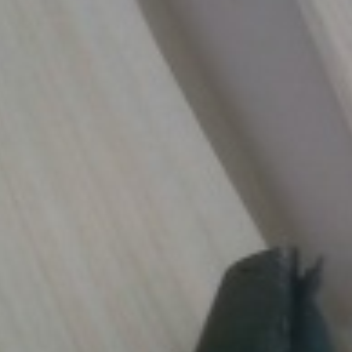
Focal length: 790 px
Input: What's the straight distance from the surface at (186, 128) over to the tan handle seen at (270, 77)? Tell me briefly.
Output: Roughly 0.8 inches.
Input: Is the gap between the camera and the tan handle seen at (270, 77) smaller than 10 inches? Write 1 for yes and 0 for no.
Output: 1
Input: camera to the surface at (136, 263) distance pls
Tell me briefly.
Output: About 5.9 inches from the camera.
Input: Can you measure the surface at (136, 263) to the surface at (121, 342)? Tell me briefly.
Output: Somewhere around 0.6 inches.
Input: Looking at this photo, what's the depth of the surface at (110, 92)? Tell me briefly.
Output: About 6.4 inches.
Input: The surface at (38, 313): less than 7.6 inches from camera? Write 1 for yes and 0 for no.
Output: 1
